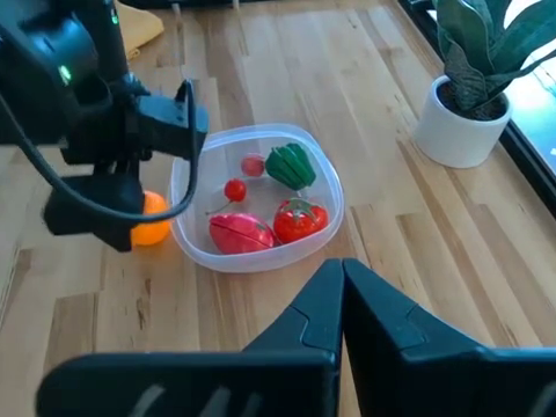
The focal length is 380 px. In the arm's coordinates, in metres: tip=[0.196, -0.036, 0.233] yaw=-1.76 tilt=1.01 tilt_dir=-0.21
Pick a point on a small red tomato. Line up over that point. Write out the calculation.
Small red tomato: pixel (300, 218)
Where the gripper would land: (309, 415)
Offset right in the image ≈ -0.010 m
Offset up in the image ≈ 0.171 m
Image right, in the arm's axes = (cos(yaw), sin(yaw)) = (cos(-1.76), sin(-1.76)) = (-0.188, -0.982)
Image up, in the arm's axes = (-sin(yaw), cos(yaw)) = (0.982, -0.188)
Move = offset right × image right + offset up × image up = -0.010 × (-0.188, -0.982) + 0.171 × (0.982, -0.188) = (0.170, -0.022) m
New position = tip + move = (0.196, -0.036) + (0.170, -0.022) = (0.366, -0.058) m
Length of the move = √(0.170² + (-0.022)²) = 0.171 m
Lined up to begin with (within 0.02 m)? 0.171 ≥ 0.02, so no
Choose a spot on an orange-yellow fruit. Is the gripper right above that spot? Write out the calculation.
Orange-yellow fruit: pixel (148, 233)
Where the gripper would land: (309, 415)
Offset right in the image ≈ -0.164 m
Offset up in the image ≈ 0.159 m
Image right, in the arm's axes = (cos(yaw), sin(yaw)) = (cos(-1.76), sin(-1.76)) = (-0.188, -0.982)
Image up, in the arm's axes = (-sin(yaw), cos(yaw)) = (0.982, -0.188)
Move = offset right × image right + offset up × image up = -0.164 × (-0.188, -0.982) + 0.159 × (0.982, -0.188) = (0.187, 0.131) m
New position = tip + move = (0.196, -0.036) + (0.187, 0.131) = (0.383, 0.095) m
Length of the move = √(0.187² + 0.131²) = 0.228 m
Lined up (within 0.02 m)? 0.228 ≥ 0.02, so no
